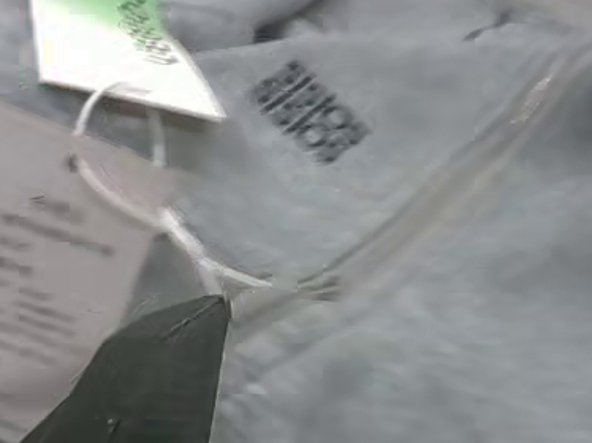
| camera range to point (458, 283) (millimetres) | 164 |
| depth of point (296, 95) (millimetres) | 201 |
| point (277, 73) depth (from camera) (millimetres) | 204 |
| point (504, 73) camera distance (millimetres) | 224 |
| point (288, 100)-point (317, 253) closer to camera | point (317, 253) |
| point (315, 228) depth (millimetres) | 171 |
